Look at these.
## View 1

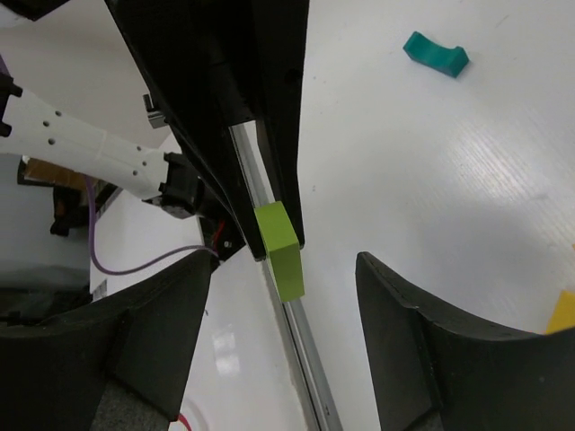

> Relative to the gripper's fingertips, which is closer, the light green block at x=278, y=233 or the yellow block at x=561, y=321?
The light green block.
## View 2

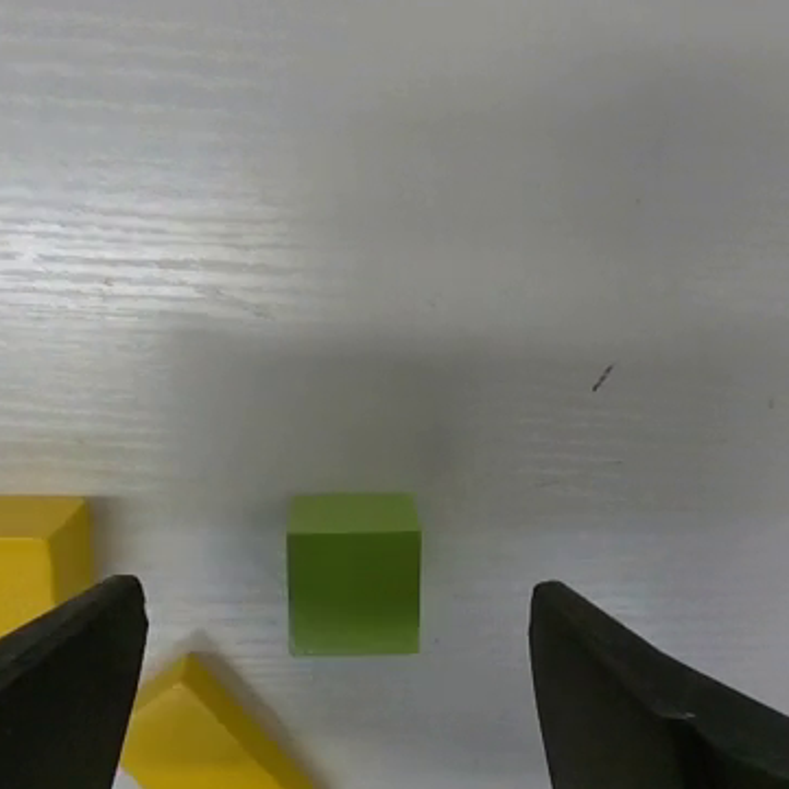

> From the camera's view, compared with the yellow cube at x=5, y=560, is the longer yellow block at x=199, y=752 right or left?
Right.
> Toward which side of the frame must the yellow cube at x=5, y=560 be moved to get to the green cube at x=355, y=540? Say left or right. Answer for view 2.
Right.
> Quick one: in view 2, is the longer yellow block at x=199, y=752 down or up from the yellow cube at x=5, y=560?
Down.
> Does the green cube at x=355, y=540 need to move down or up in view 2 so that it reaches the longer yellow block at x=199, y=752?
Down.
